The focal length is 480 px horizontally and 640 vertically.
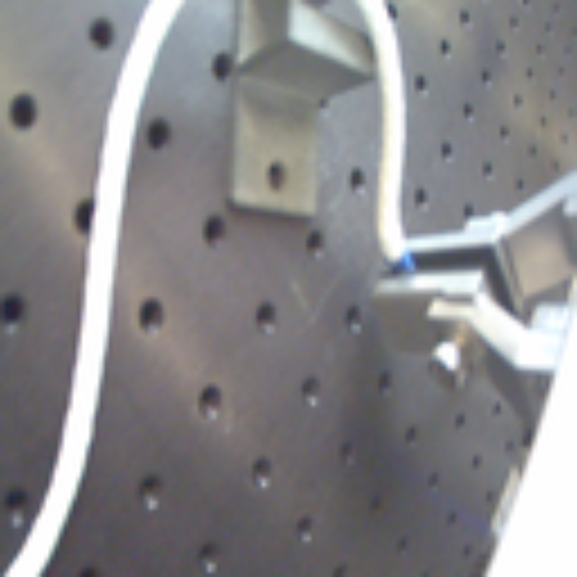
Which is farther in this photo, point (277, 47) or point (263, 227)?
point (263, 227)

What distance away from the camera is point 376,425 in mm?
166

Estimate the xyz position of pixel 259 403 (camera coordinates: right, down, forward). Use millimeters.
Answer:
(-10, 24, 136)

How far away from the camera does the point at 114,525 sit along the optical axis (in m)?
0.11

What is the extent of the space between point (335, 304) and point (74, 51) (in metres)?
0.10

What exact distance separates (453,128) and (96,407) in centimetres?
16.1

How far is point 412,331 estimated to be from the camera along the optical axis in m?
0.13

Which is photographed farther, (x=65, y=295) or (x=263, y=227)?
(x=263, y=227)

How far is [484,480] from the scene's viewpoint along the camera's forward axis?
21.6 cm

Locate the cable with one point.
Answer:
[105,214]

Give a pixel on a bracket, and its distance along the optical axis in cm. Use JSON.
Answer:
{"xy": [286, 105], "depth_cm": 13.5}

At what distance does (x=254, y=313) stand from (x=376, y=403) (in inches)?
2.23

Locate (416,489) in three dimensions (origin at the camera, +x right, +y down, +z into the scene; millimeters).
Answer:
(50, 60, 182)

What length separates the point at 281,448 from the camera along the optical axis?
5.55 inches

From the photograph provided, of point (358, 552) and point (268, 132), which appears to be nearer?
point (268, 132)

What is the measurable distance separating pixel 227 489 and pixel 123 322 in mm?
47

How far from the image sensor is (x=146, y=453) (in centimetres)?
11.5

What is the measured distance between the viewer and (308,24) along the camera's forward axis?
0.356 ft

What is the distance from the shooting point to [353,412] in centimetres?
15.9
